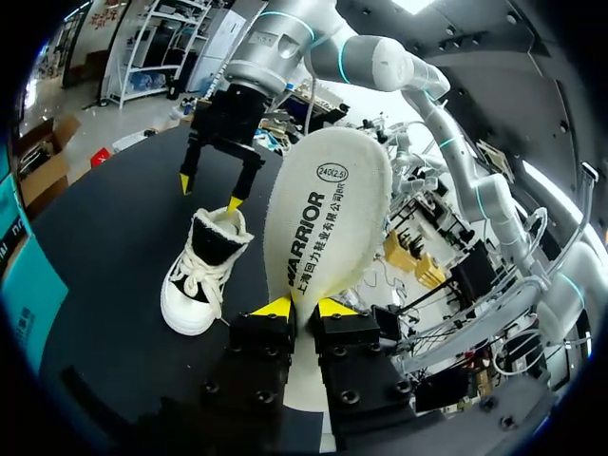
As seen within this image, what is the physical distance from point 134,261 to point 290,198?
13.02 inches

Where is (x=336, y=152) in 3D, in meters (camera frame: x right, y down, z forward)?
(0.015, -0.035, 0.095)

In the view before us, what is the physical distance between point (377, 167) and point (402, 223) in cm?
287.0

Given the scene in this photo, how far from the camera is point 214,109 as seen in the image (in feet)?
0.738

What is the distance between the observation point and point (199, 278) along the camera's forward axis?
0.777 ft

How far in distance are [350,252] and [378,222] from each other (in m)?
0.020

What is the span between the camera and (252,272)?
37.7 centimetres

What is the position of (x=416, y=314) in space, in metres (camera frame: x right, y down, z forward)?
(1.219, 1.008, 1.805)

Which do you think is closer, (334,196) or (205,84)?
(334,196)

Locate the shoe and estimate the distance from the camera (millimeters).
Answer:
[204, 271], 242 millimeters

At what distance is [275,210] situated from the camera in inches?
4.18

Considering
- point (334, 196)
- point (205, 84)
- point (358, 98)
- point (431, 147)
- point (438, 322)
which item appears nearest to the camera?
point (334, 196)

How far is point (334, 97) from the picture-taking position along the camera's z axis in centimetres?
365.8

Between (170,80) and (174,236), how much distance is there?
3737 mm

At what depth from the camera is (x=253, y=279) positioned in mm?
367

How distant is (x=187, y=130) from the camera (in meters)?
0.600

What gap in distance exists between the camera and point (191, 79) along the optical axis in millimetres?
2654

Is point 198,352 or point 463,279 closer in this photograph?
point 198,352
